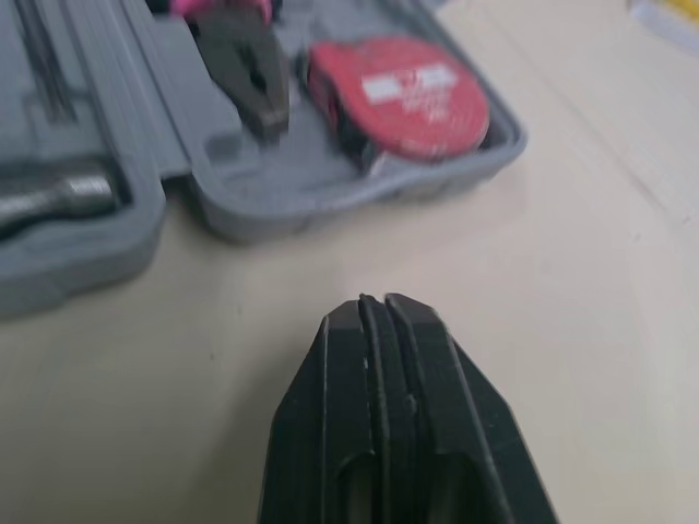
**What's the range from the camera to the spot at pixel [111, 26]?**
127 millimetres

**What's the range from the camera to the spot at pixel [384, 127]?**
134 millimetres

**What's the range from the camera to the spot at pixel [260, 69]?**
136 millimetres

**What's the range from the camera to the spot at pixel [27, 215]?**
95 millimetres

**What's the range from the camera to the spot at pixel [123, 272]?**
101 millimetres

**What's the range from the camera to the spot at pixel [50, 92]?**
116 millimetres

